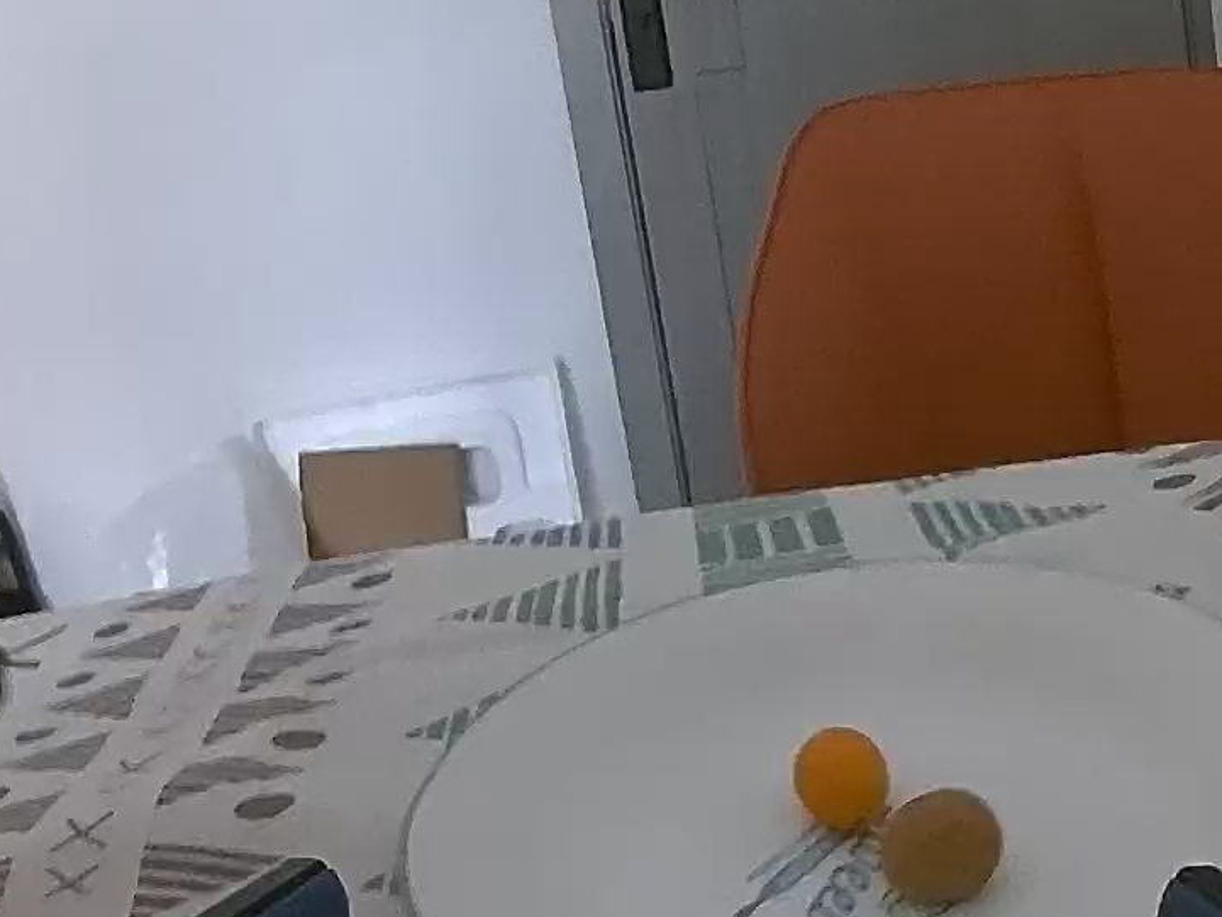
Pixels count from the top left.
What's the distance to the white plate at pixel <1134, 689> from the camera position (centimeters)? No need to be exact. 31 cm
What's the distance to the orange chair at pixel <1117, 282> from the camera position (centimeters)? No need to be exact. 76 cm
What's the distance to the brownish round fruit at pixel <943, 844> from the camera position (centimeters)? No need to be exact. 27 cm
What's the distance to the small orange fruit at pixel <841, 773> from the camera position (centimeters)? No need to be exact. 30 cm
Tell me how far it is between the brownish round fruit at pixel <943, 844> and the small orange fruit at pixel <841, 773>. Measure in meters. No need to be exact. 0.04 m
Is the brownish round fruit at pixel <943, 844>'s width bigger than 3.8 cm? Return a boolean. False
